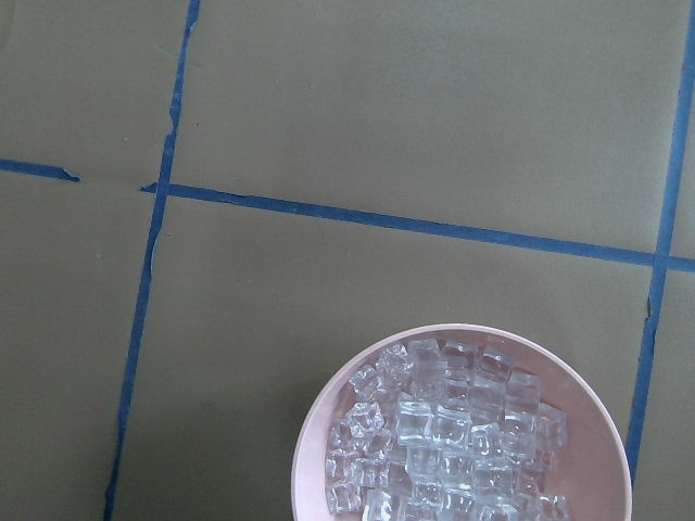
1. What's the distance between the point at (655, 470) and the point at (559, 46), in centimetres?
33.6 cm
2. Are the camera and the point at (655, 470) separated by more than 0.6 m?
no
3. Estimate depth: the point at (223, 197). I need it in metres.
0.418 m
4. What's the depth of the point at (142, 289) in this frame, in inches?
16.6 in
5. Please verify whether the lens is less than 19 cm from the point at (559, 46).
no
